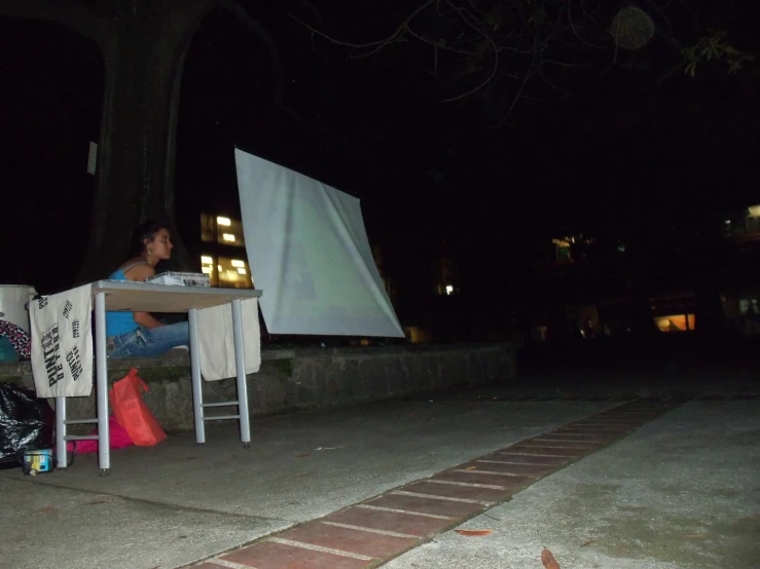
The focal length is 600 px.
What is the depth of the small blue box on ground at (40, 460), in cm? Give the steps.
Opposite edges: (22, 462), (54, 462)
Real size ≈ 17.6 cm
Size in pixels = 54 - 22 = 32 px
Distance = focal length × real size / size in pixels = 600 × 17.6 / 32 = 330.0 cm
